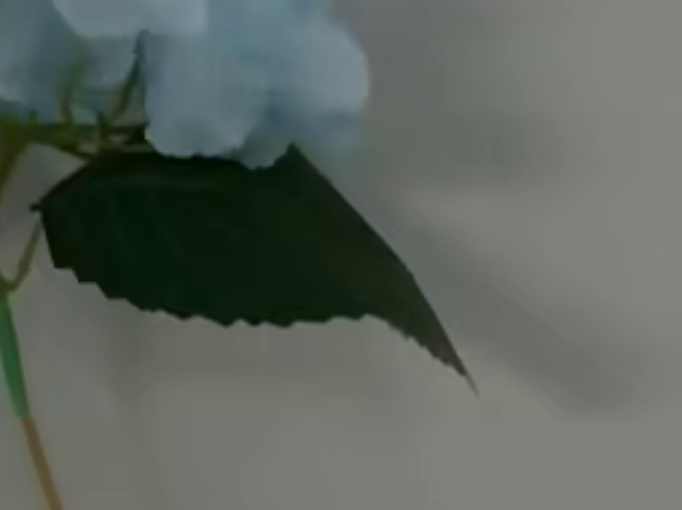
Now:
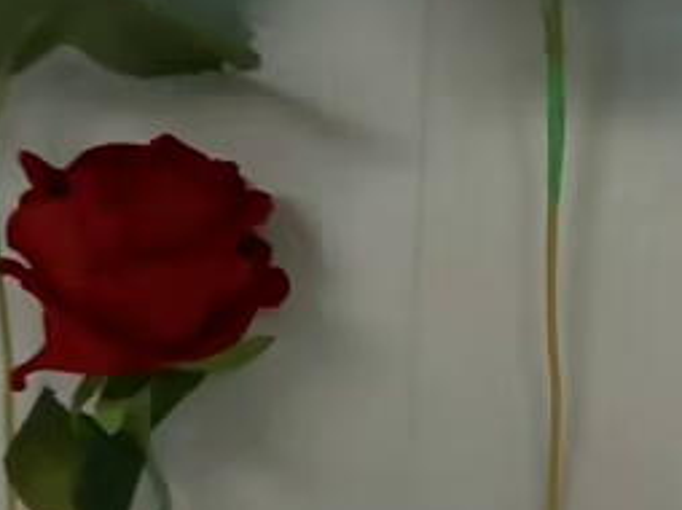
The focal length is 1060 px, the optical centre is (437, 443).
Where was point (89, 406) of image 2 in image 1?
out of view
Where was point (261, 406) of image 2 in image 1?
out of view
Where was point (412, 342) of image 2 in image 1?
out of view
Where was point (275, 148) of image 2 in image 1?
out of view
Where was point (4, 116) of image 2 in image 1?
out of view
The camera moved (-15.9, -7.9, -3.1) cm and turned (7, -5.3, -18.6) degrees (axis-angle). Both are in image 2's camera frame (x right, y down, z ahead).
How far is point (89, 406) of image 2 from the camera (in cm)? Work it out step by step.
In image 1: out of view, so can't triangulate
Depth: about 33.6 cm
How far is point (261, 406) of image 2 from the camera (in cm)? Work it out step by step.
In image 1: out of view, so can't triangulate
Depth: about 35.2 cm
